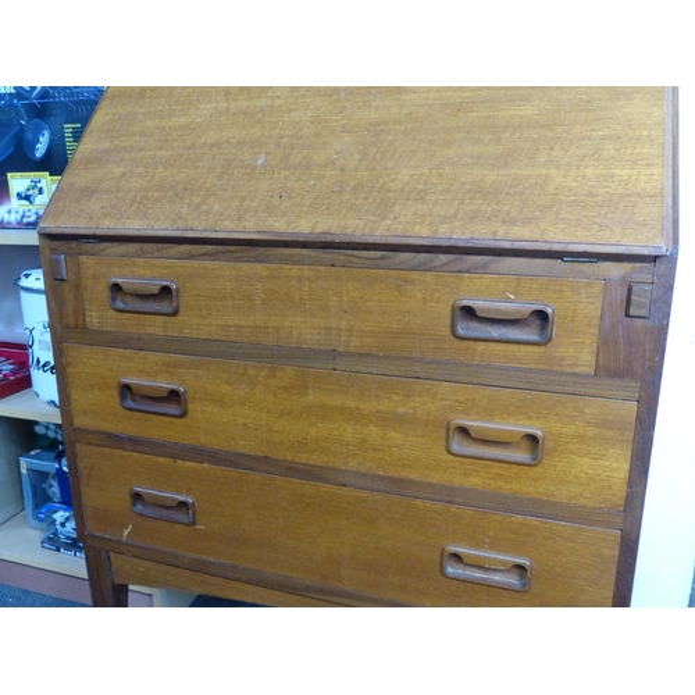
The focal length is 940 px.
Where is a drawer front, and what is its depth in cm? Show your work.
Position in the image: (364, 424)
Opposite edges: (68, 378), (627, 458)
Span in the image = sqrt((627 - 68)^2 + (458 - 378)^2) = 565 px
Real span: about 69.9 cm
Distance = focal length * real span / span in the image = 940 * 69.9 / 565 = 116.3 cm
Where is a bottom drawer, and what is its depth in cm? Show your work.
Position in the image: (345, 537)
Opposite edges: (82, 491), (612, 578)
Span in the image = sqrt((612 - 82)^2 + (578 - 491)^2) = 537 px
Real span: about 69.3 cm
Distance = focal length * real span / span in the image = 940 * 69.3 / 537 = 121.3 cm
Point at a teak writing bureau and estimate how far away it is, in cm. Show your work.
Position in the image: (363, 338)
Opposite edges: (57, 360), (669, 310)
Span in the image = sqrt((669 - 57)^2 + (360 - 310)^2) = 614 px
Real span: about 75.9 cm
Distance = focal length * real span / span in the image = 940 * 75.9 / 614 = 116.2 cm
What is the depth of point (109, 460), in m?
1.327
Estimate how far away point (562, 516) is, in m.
1.119
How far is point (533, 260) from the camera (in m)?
1.060
